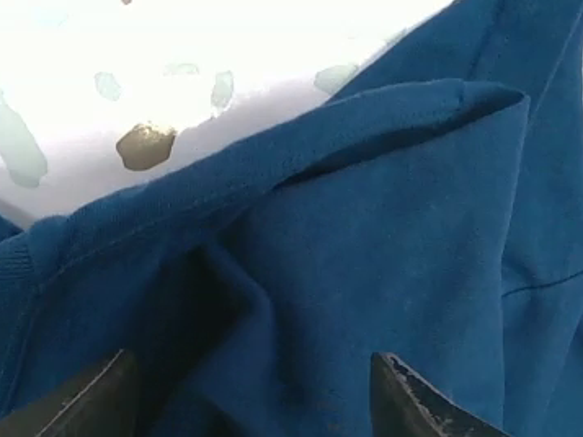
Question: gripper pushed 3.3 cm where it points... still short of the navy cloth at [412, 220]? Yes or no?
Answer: yes

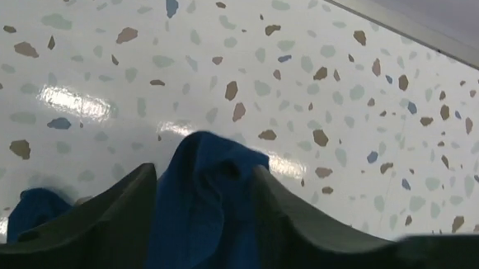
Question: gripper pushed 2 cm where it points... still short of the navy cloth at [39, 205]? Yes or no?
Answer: yes

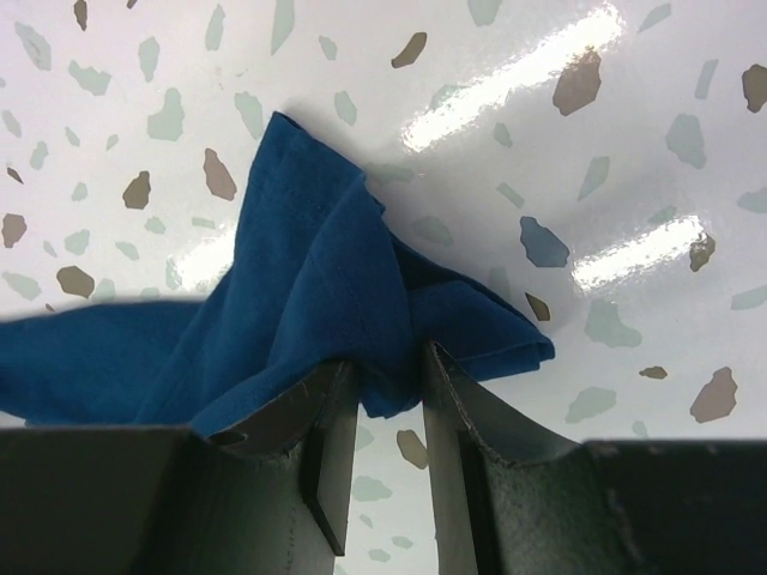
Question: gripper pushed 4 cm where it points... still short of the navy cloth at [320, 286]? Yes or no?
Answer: no

